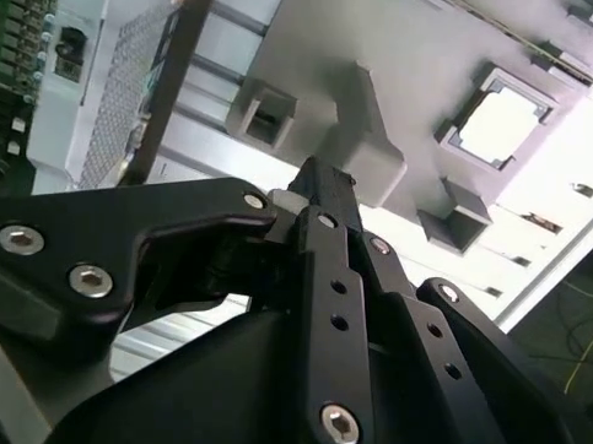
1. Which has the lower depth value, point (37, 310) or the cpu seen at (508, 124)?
point (37, 310)
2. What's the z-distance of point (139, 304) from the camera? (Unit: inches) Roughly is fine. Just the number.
4
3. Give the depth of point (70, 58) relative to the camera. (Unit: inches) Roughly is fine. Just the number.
7
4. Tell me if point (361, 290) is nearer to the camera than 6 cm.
no
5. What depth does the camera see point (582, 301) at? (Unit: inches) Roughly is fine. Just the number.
59
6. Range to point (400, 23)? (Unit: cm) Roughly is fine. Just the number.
32
